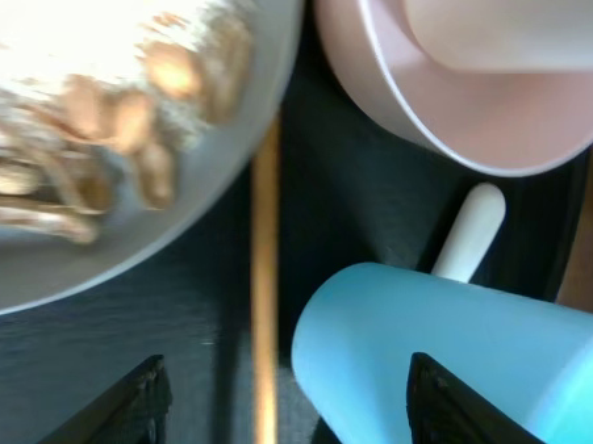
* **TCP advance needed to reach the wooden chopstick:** 5.3 cm
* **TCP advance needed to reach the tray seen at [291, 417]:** 5.0 cm
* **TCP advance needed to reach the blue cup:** 0.7 cm
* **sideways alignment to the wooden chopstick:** left: 0.9 cm
